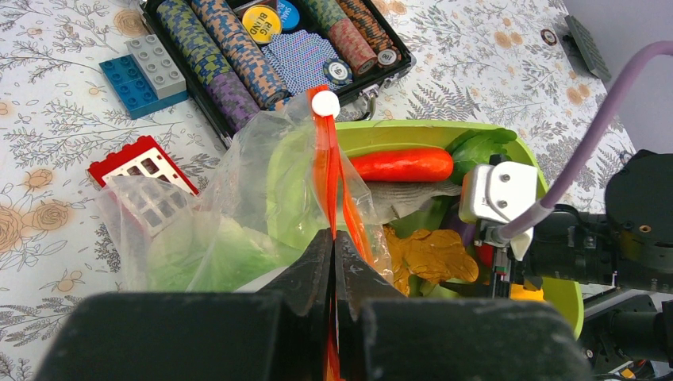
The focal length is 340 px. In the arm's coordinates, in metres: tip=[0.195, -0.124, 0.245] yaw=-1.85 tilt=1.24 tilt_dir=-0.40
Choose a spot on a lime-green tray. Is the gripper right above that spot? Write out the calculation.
Lime-green tray: pixel (365, 136)
Spot straight below the gripper: (260, 284)
Offset right in the image ≈ 0.097 m
Offset up in the image ≈ 0.160 m
Image right, in the arm's axes = (cos(yaw), sin(yaw)) = (cos(-1.85), sin(-1.85)) = (-0.276, -0.961)
Image up, in the arm's axes = (-sin(yaw), cos(yaw)) = (0.961, -0.276)
Move = offset right × image right + offset up × image up = 0.097 × (-0.276, -0.961) + 0.160 × (0.961, -0.276) = (0.127, -0.137) m
Target = tip + move = (0.195, -0.124) + (0.127, -0.137) = (0.322, -0.261) m
Length of the move = √(0.127² + (-0.137)²) = 0.187 m
Lined up (within 0.02 m)? 0.187 ≥ 0.02, so no
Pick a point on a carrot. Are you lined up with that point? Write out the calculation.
Carrot: pixel (417, 164)
Spot straight below the gripper: (260, 284)
Offset right in the image ≈ 0.169 m
Offset up in the image ≈ 0.142 m
Image right, in the arm's axes = (cos(yaw), sin(yaw)) = (cos(-1.85), sin(-1.85)) = (-0.276, -0.961)
Image up, in the arm's axes = (-sin(yaw), cos(yaw)) = (0.961, -0.276)
Move = offset right × image right + offset up × image up = 0.169 × (-0.276, -0.961) + 0.142 × (0.961, -0.276) = (0.090, -0.202) m
Target = tip + move = (0.195, -0.124) + (0.090, -0.202) = (0.285, -0.326) m
Length of the move = √(0.090² + (-0.202)²) = 0.221 m
Lined up (within 0.02 m)? 0.221 ≥ 0.02, so no
